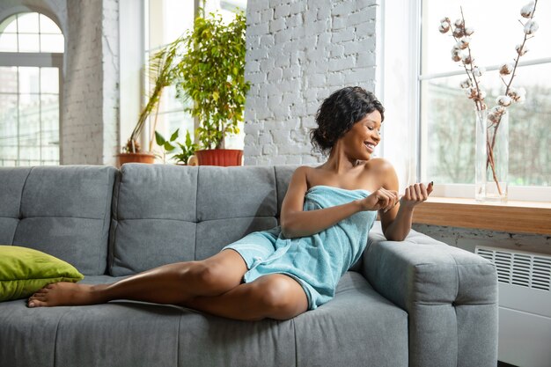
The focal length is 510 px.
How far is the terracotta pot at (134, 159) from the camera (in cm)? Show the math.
Endpoints: (117, 160), (156, 156)
Actual size: about 32.5 cm
Apparent size = sqrt((156 - 117)^2 + (160 - 156)^2) = 39 px
Distance = focal length * actual size / apparent size = 510 * 32.5 / 39 = 425.0 cm
